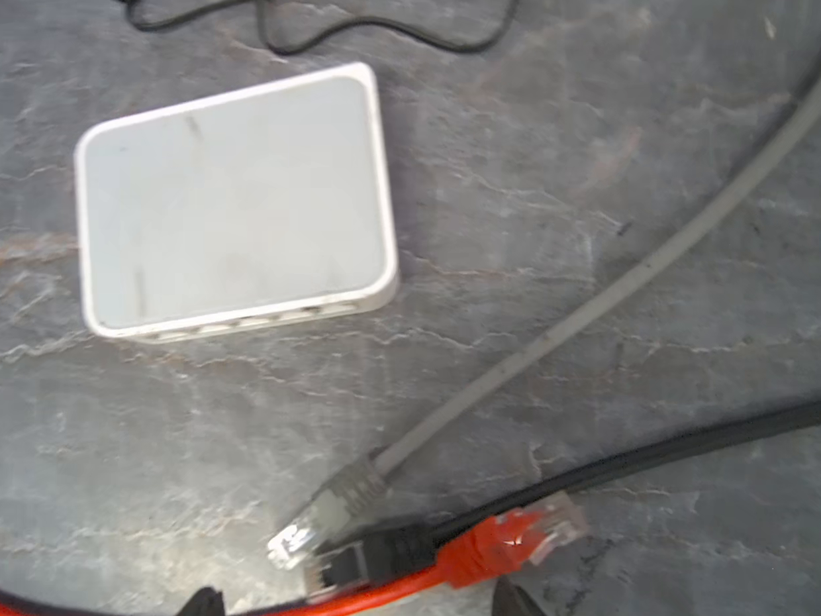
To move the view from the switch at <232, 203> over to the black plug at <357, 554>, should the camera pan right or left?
right
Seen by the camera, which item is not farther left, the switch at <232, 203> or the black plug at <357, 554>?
the black plug
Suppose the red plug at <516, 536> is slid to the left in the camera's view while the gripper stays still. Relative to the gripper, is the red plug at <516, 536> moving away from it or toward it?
toward it
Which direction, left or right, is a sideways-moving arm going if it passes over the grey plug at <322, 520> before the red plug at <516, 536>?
right
